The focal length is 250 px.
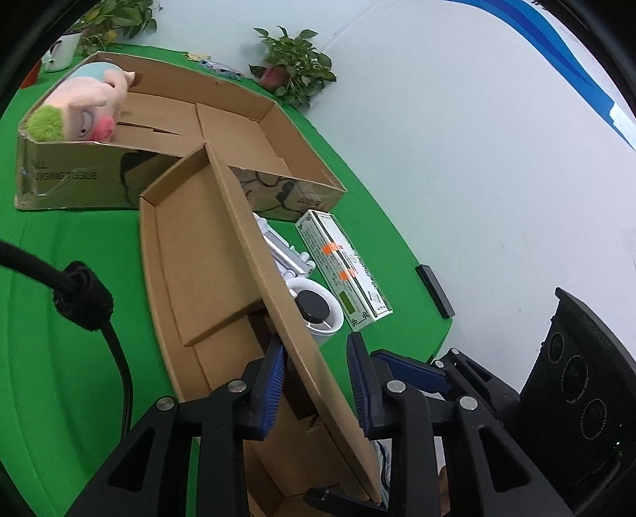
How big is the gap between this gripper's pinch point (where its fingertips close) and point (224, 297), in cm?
5.8

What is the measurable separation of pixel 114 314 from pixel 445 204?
0.797 m

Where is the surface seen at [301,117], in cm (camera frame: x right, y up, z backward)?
(-7.3, 71.0, -93.2)

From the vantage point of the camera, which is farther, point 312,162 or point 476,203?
point 476,203

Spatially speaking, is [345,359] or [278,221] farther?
[278,221]

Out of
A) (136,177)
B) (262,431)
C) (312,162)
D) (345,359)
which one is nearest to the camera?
(262,431)

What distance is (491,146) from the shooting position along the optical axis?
0.529 metres

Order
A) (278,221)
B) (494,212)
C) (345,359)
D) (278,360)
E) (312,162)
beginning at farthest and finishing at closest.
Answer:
1. (494,212)
2. (312,162)
3. (278,221)
4. (345,359)
5. (278,360)

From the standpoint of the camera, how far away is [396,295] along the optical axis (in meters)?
0.465

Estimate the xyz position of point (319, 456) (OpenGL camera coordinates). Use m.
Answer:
(0.001, -0.092, -0.100)

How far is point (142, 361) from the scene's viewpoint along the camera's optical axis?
13.5cm

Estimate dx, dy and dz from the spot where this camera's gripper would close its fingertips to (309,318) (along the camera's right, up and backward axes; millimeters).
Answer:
(-6, 0, -63)

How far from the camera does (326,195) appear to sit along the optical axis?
34.7 centimetres

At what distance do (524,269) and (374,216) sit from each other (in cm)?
48.0

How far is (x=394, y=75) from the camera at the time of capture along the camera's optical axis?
69.6cm

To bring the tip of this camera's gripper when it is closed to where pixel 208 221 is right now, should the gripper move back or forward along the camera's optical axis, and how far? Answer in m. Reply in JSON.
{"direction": "forward", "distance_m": 0.027}

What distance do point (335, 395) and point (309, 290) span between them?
0.354 ft

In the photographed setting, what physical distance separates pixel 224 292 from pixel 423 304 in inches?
19.88

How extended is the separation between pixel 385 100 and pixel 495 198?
0.553m

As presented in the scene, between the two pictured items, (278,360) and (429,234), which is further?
(429,234)

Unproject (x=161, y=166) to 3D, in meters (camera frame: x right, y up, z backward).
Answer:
(-0.139, 0.097, -0.169)

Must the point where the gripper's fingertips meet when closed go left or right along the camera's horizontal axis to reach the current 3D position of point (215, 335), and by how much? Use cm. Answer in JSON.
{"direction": "left", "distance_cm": 6.1}

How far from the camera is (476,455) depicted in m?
0.041

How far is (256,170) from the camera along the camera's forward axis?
0.239 meters

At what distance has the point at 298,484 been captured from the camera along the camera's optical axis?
9.5cm

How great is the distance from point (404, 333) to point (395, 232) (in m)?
0.402

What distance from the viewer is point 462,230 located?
2.068ft
